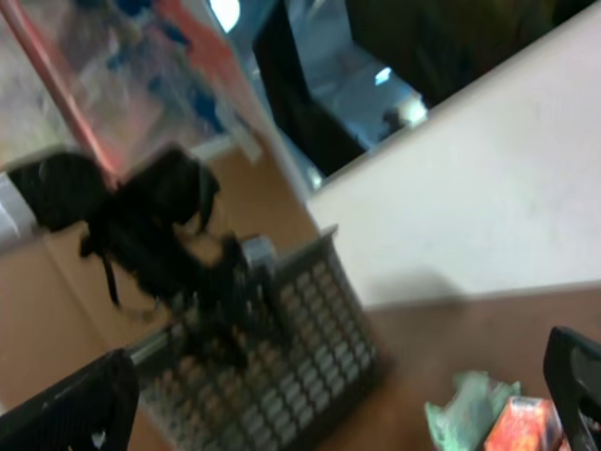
depth at the point at <422, 194> (millimeters) ... 816
depth at the point at <488, 331> (millimeters) ... 654
depth at the point at <557, 308> (millimeters) ... 597
depth at the point at <213, 277> (millimeters) ... 409
depth at the point at <461, 332> (millimeters) ... 706
depth at the point at <363, 75> (millimeters) ... 1155
distance between the point at <363, 75> and the point at <557, 308> (millimeters) ... 818
